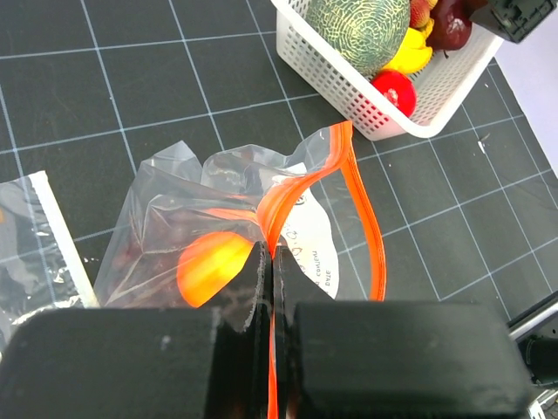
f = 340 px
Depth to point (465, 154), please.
Around 544 mm.
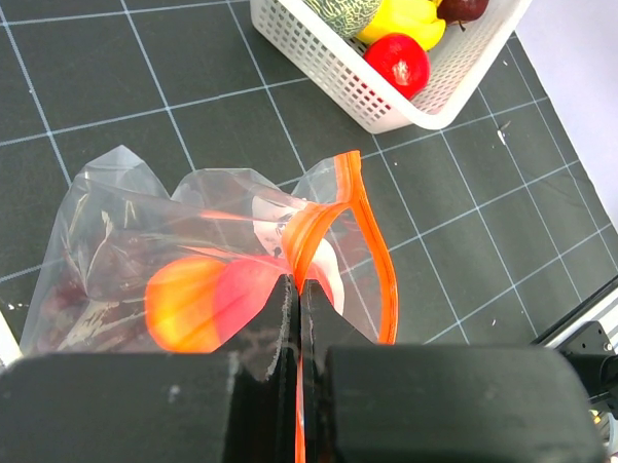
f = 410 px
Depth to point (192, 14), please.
Around 425 mm.
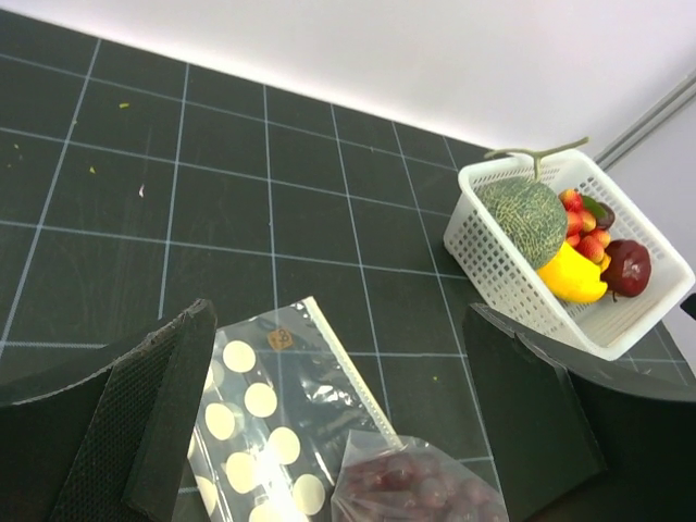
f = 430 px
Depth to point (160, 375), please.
Around 105 mm.
